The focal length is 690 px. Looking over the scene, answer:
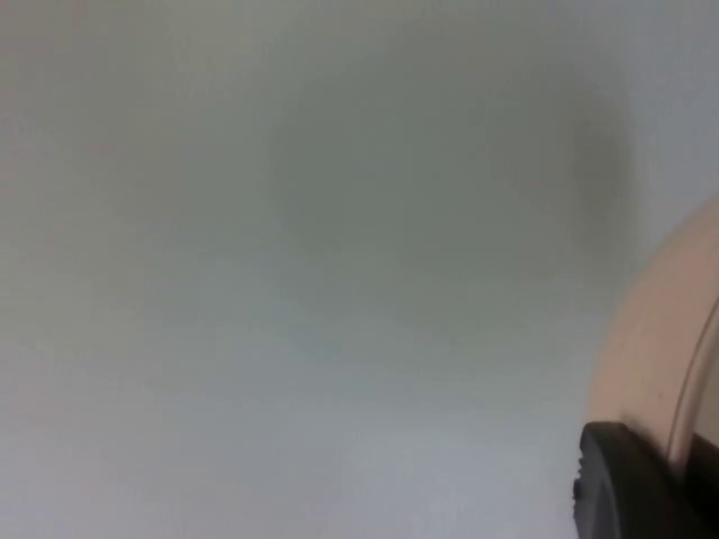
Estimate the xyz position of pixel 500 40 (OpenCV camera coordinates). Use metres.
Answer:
(0.053, -0.094, 0.272)

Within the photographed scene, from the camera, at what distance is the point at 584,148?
279 mm

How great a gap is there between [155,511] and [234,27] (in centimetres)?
17.9

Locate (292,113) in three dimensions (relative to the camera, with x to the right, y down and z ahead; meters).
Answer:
(-0.027, -0.063, 0.258)

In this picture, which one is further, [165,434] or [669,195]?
[669,195]

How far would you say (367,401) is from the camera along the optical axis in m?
0.266

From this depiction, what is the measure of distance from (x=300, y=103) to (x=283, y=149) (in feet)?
0.060

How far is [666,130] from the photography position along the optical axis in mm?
286

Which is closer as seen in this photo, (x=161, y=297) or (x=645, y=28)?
(x=161, y=297)

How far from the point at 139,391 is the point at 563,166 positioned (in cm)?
18.5

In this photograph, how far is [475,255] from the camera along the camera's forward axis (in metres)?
0.272

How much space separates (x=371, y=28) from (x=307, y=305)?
4.25 inches

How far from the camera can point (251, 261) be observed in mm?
257

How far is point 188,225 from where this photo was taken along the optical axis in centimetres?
25.2

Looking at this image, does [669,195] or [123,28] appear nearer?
[123,28]

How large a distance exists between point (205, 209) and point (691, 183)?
198 millimetres

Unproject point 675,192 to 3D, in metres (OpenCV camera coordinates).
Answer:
(0.129, -0.037, 0.287)

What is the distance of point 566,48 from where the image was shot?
0.909ft

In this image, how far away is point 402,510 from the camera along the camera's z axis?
27.0 centimetres

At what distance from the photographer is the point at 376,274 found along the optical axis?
265 mm

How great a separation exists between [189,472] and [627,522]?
196 mm
